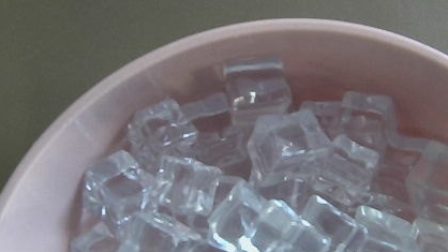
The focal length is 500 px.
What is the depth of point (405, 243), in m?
0.189
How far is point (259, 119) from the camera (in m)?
0.189
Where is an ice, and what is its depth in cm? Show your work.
Location: (257, 88)
Edges: (227, 96), (288, 83)
Apparent size = √((288 − 227)² + (96 − 83)²) = 62 px
Physical size ≈ 2.4 cm
Distance = focal length × physical size ÷ apparent size = 500 × 2.4 ÷ 62 = 19.4 cm
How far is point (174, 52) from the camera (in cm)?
14.3
